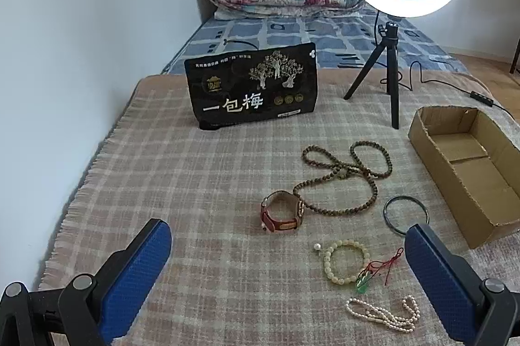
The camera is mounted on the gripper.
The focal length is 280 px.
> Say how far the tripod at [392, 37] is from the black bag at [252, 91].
About 28.5 cm, straight-line.
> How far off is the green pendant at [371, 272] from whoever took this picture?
I'd estimate 30.5 cm.
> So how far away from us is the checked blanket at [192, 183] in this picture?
That's 42.1 cm.
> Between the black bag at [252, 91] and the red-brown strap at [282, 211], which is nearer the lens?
The red-brown strap is nearer.
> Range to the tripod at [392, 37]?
The camera is 48.3 cm from the tripod at [392, 37].
